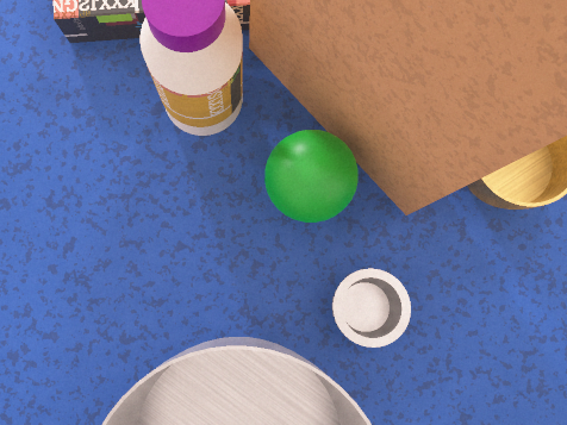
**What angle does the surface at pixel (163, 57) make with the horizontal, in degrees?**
67°.

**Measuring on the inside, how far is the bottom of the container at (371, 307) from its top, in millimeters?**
15 millimeters.

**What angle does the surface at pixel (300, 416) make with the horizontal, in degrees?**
0°.

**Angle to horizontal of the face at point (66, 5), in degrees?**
0°.

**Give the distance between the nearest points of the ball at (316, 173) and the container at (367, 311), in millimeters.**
28 millimeters.

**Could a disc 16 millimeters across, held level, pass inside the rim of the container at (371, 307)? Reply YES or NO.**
YES.

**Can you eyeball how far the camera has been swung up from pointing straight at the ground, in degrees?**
10°.

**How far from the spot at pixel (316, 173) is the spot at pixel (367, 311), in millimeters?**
81 millimeters.

